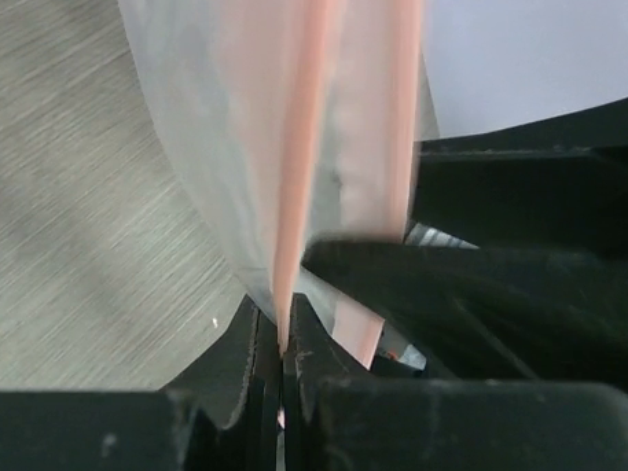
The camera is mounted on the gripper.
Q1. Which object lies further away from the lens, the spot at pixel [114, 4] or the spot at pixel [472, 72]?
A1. The spot at pixel [472, 72]

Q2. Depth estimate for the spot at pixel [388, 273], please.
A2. About 12.4 centimeters

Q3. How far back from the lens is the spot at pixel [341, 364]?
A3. About 9.1 centimeters

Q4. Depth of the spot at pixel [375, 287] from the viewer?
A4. About 12.9 centimeters

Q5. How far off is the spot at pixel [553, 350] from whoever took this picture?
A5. About 11.5 centimeters

